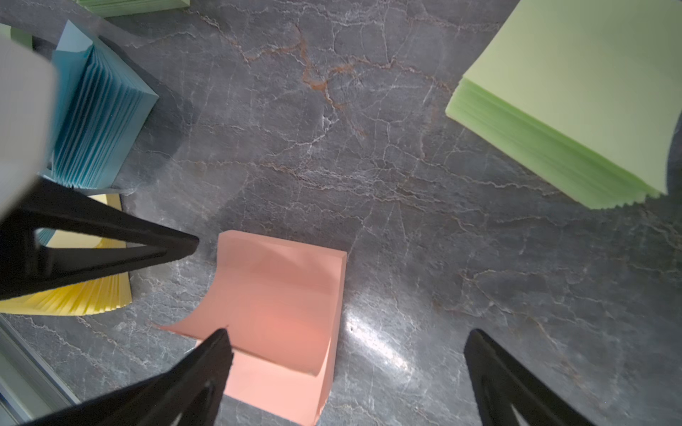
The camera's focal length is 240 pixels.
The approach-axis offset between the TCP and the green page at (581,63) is 0.06m.
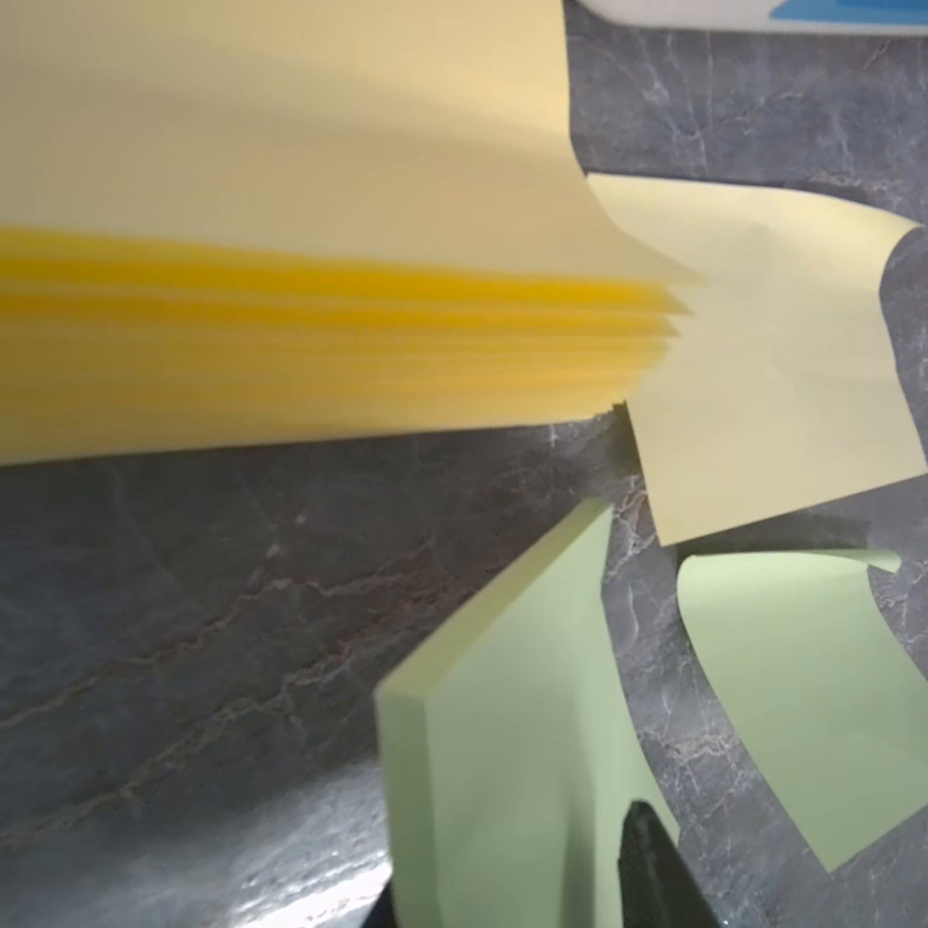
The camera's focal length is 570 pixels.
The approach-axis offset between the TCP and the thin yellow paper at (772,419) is 0.08m.
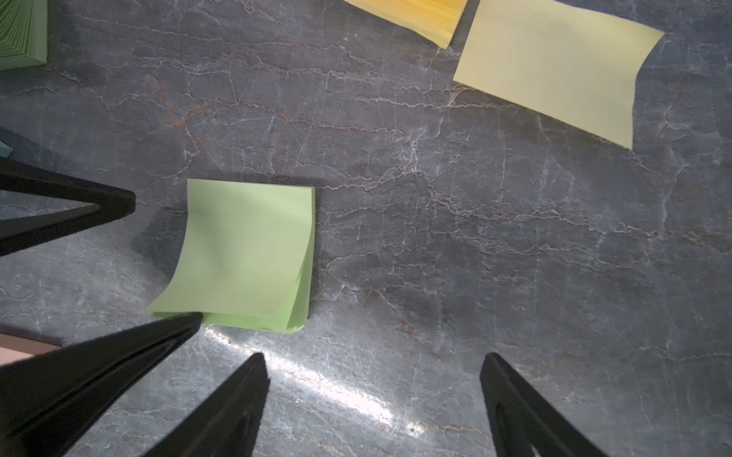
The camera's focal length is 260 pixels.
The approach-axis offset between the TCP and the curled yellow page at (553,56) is 0.12m.
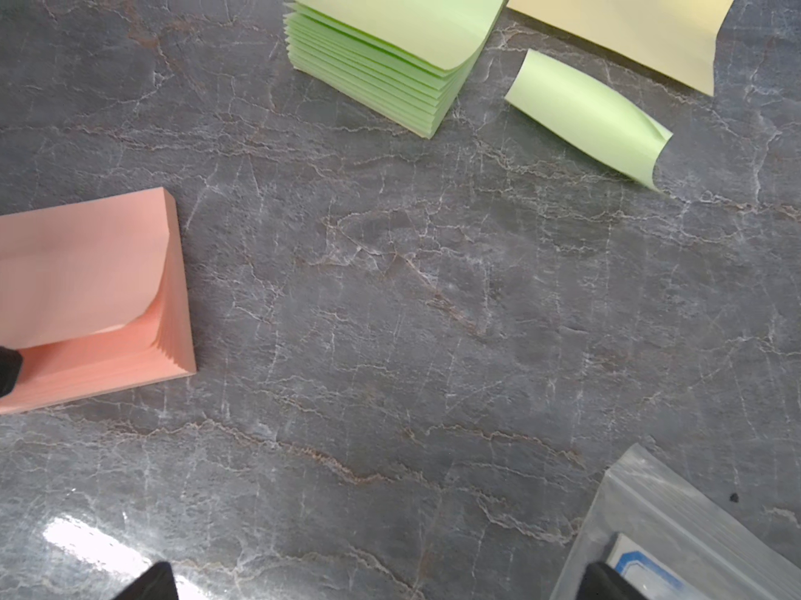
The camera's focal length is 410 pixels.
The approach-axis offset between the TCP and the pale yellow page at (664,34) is 0.19m.
